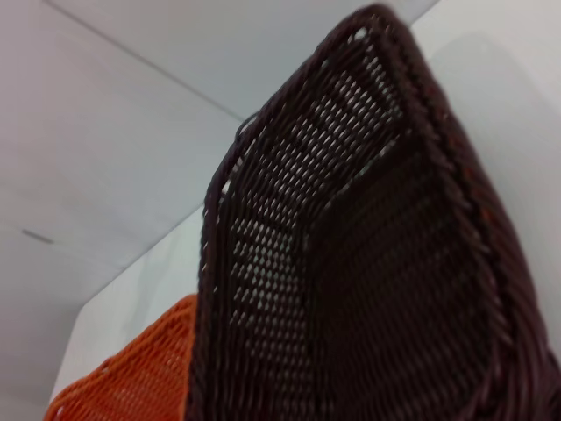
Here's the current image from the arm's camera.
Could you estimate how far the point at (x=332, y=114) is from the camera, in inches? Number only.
14.8
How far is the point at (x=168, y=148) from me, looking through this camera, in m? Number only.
0.626
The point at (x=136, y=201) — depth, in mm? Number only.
711
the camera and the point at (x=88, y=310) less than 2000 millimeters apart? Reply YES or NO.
YES.
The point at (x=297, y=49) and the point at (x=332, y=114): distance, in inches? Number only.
6.3
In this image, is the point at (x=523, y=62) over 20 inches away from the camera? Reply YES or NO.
NO.
